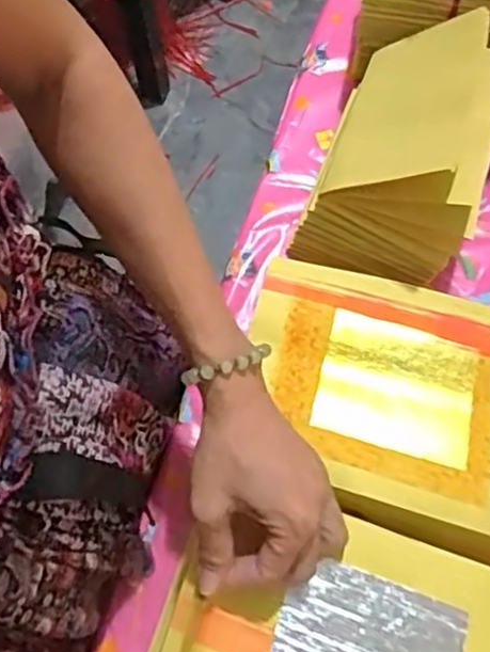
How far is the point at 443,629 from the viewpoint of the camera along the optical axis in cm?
46.6

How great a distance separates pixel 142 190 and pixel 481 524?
315 mm

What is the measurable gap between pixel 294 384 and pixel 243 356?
0.380 ft

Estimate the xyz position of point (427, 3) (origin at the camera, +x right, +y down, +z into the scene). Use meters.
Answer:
(0.160, -0.283, 0.561)

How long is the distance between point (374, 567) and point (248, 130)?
1.22 meters

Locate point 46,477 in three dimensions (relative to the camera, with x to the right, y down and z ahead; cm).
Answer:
(-10.6, 7.6, 38.5)

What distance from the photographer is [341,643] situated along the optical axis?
0.47m

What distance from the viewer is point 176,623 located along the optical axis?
1.549 feet

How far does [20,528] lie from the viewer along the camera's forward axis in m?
0.38

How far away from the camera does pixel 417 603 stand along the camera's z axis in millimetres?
472

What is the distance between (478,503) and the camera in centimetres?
49.8

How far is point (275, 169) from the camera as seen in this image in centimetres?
65.7

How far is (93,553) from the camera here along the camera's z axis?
444 mm

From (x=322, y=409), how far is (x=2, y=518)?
23.5cm

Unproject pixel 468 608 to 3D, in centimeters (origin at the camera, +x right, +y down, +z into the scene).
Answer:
(13.5, 16.4, 46.8)

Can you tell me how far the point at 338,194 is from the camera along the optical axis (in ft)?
1.71
